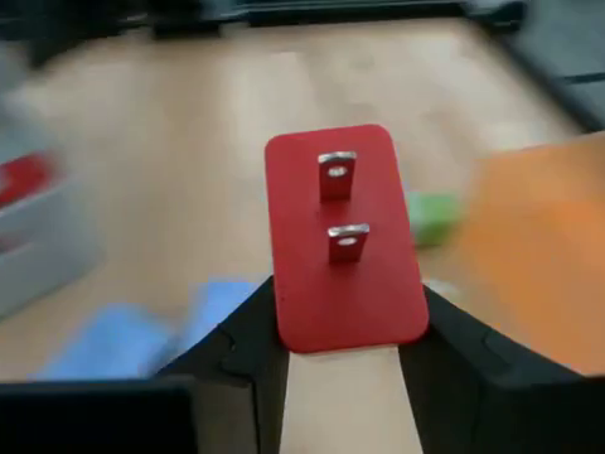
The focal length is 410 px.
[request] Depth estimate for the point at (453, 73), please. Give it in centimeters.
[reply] About 45.5 cm.
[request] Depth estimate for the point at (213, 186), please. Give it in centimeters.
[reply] About 32.8 cm.
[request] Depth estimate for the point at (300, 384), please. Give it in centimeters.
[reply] About 23.8 cm.
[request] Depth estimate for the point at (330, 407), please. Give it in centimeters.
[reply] About 23.1 cm.
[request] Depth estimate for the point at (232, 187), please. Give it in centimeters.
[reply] About 32.9 cm.
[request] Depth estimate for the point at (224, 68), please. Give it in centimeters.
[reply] About 43.0 cm.
